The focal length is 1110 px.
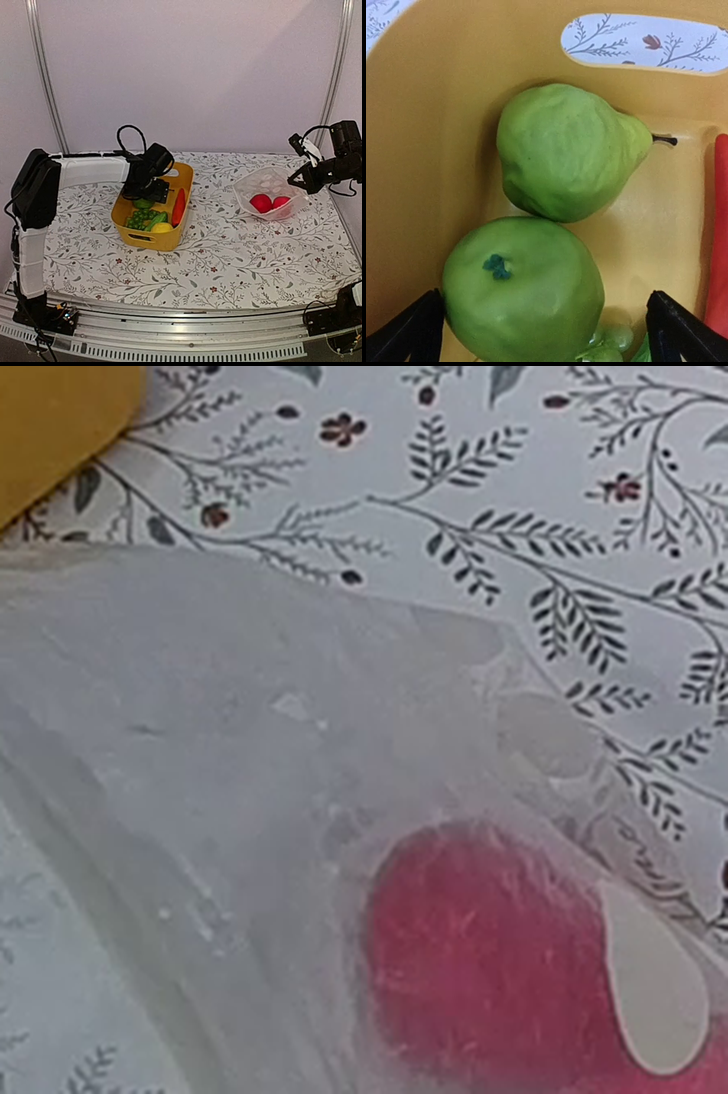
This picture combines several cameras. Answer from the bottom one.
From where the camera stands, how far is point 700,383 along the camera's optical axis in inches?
16.43

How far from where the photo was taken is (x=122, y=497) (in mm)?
407

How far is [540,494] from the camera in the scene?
15.58 inches

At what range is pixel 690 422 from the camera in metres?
0.409

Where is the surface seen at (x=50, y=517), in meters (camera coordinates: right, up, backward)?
(-0.118, 0.082, -0.405)

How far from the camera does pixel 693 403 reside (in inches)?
16.25

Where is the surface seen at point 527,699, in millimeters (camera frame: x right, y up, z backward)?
(53, 10, -354)

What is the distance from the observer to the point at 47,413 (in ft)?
1.196

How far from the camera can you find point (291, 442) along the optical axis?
1.355 ft

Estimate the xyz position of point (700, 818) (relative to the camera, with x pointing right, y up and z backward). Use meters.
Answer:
(0.106, -0.027, -0.338)

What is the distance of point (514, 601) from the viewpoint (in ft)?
1.234

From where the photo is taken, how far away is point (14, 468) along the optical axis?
372mm
